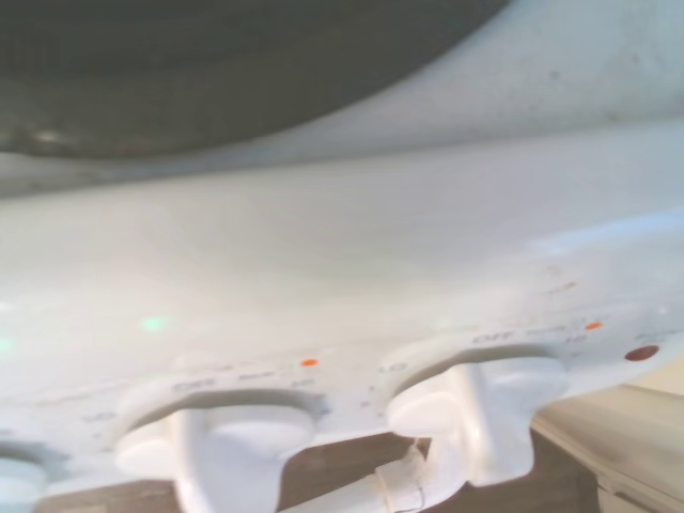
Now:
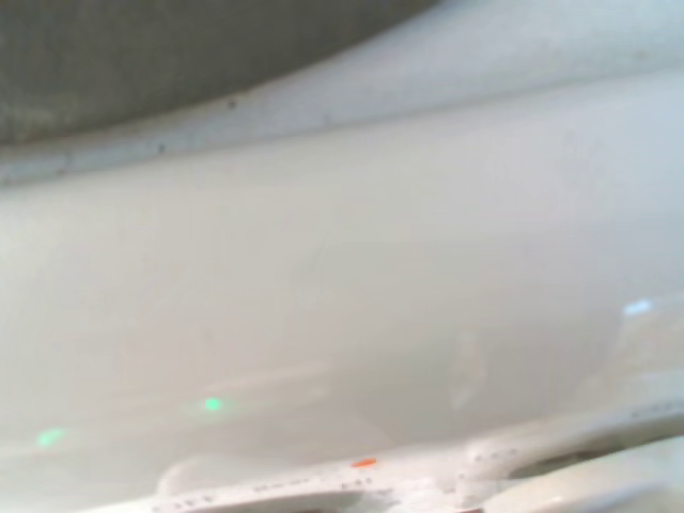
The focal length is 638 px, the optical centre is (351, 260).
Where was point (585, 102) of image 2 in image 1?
[443, 154]
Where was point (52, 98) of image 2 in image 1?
[156, 133]
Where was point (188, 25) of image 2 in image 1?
[234, 100]
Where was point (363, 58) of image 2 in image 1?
[326, 122]
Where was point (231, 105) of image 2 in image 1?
[252, 142]
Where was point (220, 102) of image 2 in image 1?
[247, 140]
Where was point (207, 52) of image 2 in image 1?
[243, 114]
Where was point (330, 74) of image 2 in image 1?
[308, 129]
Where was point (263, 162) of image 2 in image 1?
[269, 175]
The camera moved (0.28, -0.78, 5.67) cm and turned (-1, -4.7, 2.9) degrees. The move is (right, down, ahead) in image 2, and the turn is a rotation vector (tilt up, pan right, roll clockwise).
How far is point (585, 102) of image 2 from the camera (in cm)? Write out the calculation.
In image 1: (443, 154)
Lens distortion: small
With the camera's turn undone = (443, 154) rotated by (1, 4.7, -2.9) degrees = (492, 135)
Disparity in x = 492 - 585 = -93 px
Pixels from centre = 492 - 351 = 141 px
Depth = (focal length × move right - pixels from centre × move ahead) / disparity = (638 × 0.28 - 141 × 5.67) / (-93) = (178.64 - 799.47) / (-93) = -620.83 / (-93) = 6.7 cm
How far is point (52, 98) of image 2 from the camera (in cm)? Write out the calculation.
In image 1: (156, 133)
Lens distortion: small
With the camera's turn undone = (156, 133) rotated by (1, 4.7, -2.9) degrees = (205, 133)
Disparity in x = 205 - 52 = 153 px
Pixels from centre = 205 - 351 = -146 px
Depth = (focal length × move right - pixels from centre × move ahead) / disparity = (638 × 0.28 - (-146) × 5.67) / 153 = (178.64 - (-827.82)) / 153 = 1006.46 / 153 = 6.6 cm
